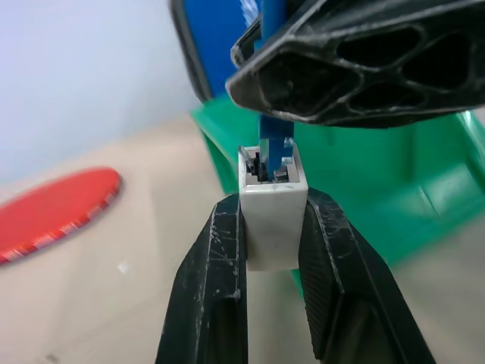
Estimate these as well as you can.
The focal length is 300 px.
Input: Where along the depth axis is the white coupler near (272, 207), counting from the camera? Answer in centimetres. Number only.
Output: 7.8
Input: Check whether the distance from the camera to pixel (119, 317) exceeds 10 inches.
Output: no
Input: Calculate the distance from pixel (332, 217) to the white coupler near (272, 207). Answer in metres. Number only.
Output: 0.015
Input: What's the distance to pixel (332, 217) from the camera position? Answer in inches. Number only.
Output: 2.8
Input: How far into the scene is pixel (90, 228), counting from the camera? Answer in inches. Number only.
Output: 12.0
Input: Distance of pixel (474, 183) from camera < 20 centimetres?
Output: yes
